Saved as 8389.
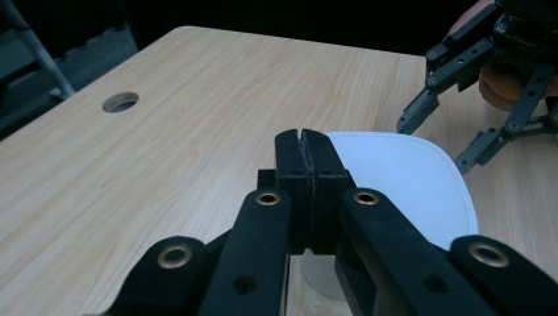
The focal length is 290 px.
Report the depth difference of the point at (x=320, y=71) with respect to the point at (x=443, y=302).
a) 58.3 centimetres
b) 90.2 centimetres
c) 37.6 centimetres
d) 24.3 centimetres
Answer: c
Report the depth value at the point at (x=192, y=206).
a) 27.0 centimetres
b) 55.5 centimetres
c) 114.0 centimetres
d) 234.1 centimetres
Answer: a
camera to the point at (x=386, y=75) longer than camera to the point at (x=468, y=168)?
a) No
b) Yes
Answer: b
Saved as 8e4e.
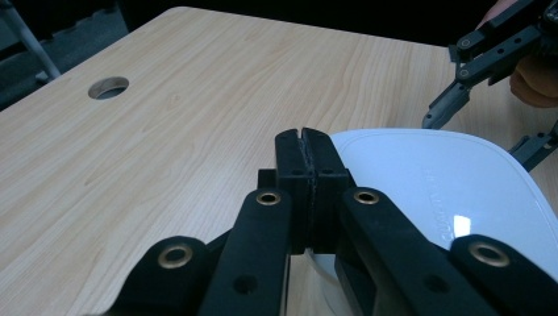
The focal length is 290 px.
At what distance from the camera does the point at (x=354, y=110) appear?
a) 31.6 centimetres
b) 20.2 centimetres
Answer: a
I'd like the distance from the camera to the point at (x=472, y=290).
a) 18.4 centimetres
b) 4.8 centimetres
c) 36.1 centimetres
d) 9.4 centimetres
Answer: b
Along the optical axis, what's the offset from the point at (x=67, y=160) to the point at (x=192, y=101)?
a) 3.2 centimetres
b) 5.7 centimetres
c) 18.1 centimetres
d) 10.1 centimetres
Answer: b
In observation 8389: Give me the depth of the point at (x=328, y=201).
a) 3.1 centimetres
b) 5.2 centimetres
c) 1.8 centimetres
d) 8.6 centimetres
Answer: d
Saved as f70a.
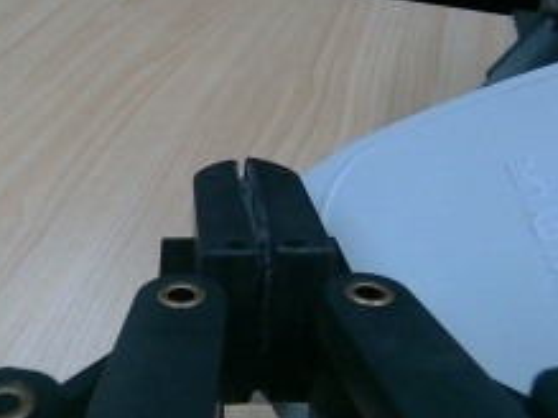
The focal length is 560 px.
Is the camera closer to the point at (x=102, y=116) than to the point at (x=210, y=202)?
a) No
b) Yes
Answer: a
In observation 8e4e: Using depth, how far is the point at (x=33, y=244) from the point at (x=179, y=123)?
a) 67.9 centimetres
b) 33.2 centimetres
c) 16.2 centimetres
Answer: c
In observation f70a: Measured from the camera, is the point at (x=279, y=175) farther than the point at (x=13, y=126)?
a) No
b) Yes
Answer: a
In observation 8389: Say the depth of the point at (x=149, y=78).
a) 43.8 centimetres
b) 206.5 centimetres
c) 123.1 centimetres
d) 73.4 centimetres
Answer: a
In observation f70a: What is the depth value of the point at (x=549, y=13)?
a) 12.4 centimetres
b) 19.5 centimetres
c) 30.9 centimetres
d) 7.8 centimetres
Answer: b
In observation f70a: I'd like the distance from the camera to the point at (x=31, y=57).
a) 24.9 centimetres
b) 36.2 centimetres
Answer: b
